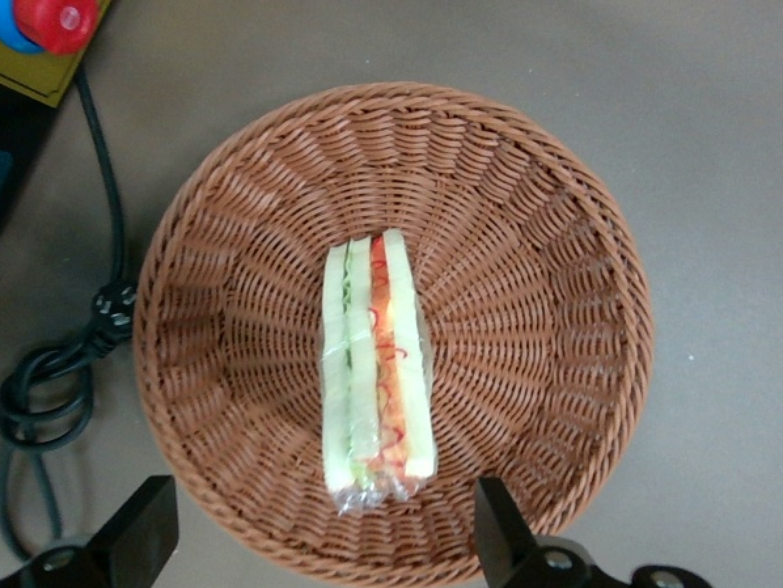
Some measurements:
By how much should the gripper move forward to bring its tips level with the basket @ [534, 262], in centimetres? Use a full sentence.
Along the tool axis, the basket sits beyond the tool tip by 16.4 centimetres.

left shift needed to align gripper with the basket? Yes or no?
no

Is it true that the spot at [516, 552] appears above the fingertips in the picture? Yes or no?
No.

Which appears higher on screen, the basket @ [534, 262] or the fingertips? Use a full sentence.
The basket @ [534, 262] is higher in the shot.

